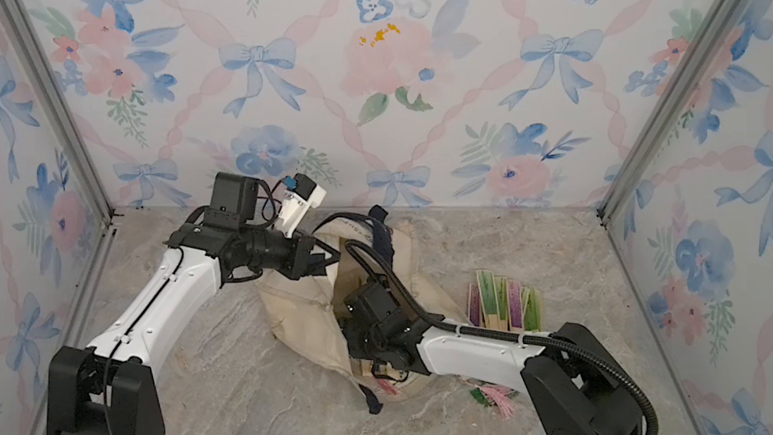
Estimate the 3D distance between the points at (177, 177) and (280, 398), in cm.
57.4
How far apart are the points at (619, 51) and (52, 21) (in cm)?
102.3
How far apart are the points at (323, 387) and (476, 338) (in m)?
0.397
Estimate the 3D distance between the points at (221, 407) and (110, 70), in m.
0.663
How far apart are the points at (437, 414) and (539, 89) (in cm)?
65.8
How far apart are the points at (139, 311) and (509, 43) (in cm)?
81.9
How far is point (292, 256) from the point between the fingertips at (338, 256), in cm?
10.6
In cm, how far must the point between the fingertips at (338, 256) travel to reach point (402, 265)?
13.6
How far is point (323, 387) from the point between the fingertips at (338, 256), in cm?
27.0
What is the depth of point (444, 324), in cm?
69.5
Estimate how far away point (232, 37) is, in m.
0.957
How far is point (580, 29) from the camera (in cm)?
94.6
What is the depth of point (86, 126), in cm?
109.4
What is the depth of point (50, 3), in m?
0.904
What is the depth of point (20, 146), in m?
0.931
